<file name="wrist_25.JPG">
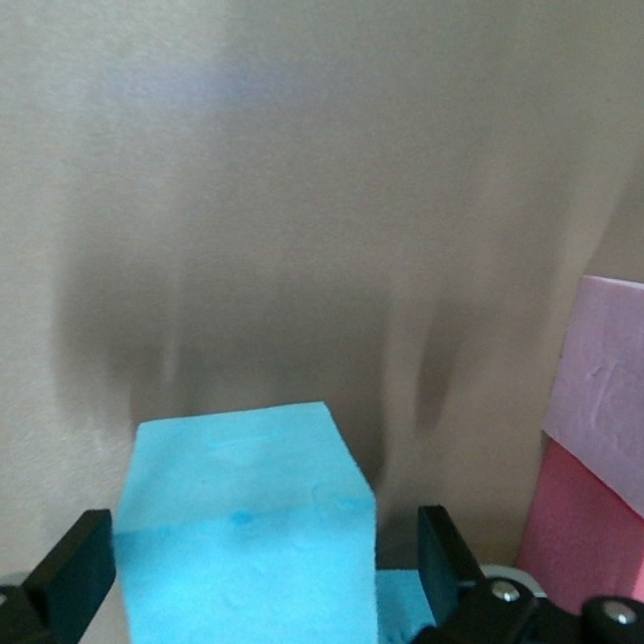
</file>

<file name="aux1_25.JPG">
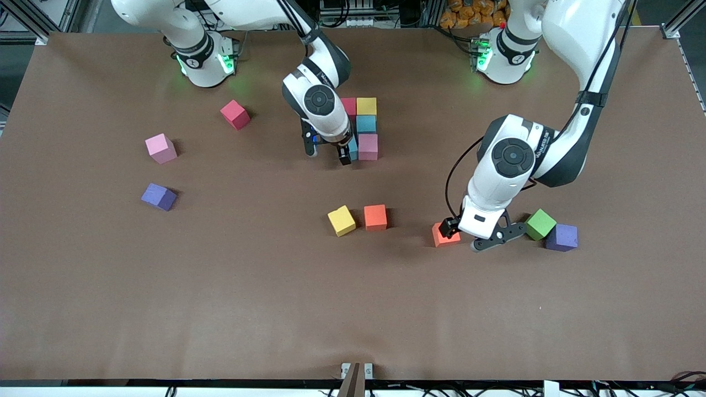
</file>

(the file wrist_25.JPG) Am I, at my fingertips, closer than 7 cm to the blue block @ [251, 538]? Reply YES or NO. YES.
